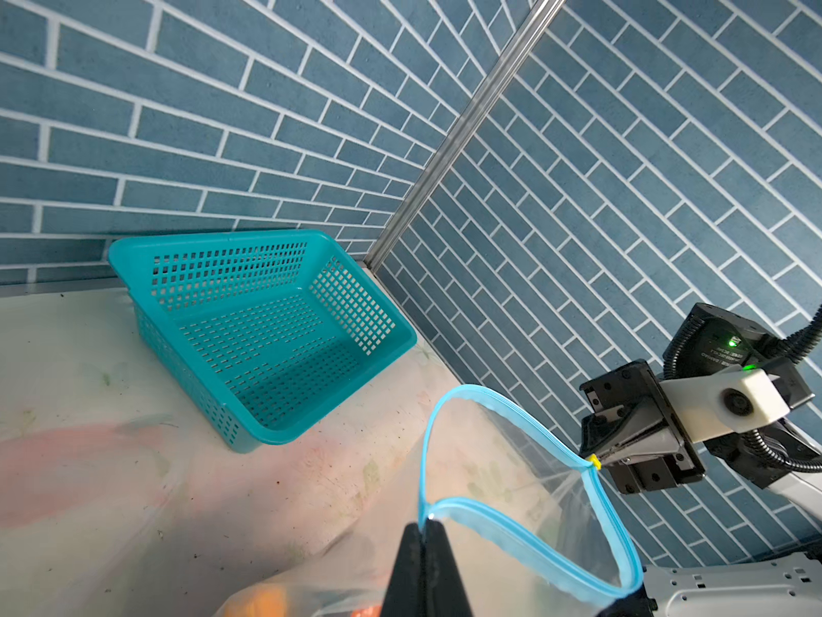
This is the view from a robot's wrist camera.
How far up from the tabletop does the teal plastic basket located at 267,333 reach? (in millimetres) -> 106
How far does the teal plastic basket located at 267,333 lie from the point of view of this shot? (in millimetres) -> 538
